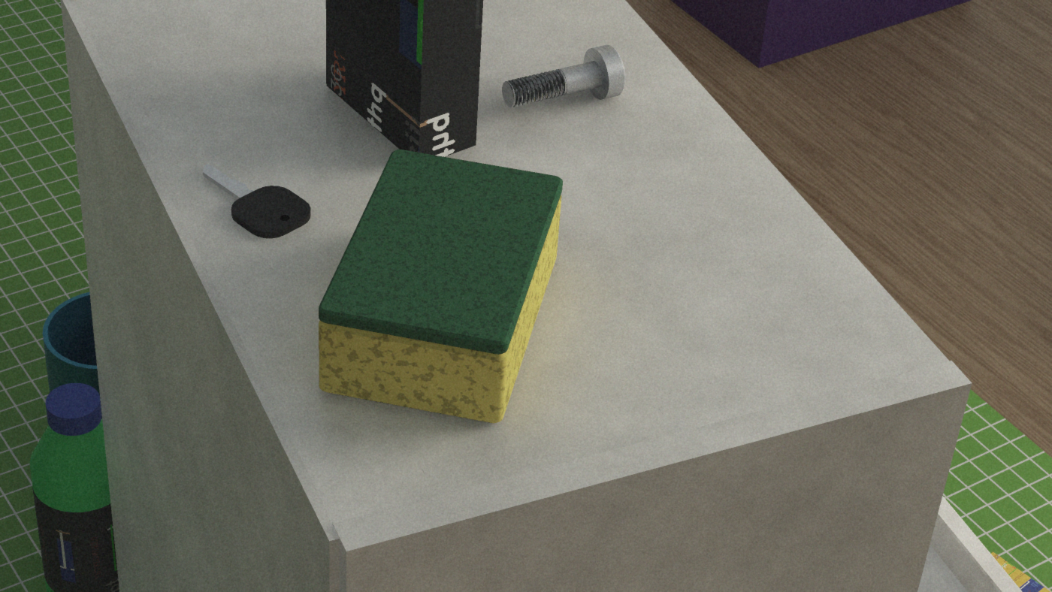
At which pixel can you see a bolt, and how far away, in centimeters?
(571, 80), 85.9 centimeters

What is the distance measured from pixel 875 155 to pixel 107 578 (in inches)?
76.23

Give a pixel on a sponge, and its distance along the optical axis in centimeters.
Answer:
(440, 286), 70.4 centimeters

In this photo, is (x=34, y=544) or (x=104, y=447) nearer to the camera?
(x=104, y=447)

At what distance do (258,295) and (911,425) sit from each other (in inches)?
9.79

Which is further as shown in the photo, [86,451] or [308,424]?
[86,451]

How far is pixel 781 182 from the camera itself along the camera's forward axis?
834mm

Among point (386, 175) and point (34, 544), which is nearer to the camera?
point (386, 175)

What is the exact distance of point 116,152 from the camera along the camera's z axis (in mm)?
868

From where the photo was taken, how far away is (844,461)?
0.736 metres

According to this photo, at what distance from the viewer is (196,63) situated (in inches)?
34.63

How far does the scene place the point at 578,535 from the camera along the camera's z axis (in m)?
0.698

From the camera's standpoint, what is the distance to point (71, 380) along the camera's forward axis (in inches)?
47.87

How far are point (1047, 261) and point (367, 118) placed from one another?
2045 millimetres

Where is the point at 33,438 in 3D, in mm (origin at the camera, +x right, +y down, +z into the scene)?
(-322, 93, 1309)

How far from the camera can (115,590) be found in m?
1.185

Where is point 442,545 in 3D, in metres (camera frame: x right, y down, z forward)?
(-0.028, 0.084, 0.672)

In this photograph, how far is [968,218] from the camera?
280.7 centimetres

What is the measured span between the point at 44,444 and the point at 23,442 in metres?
0.185
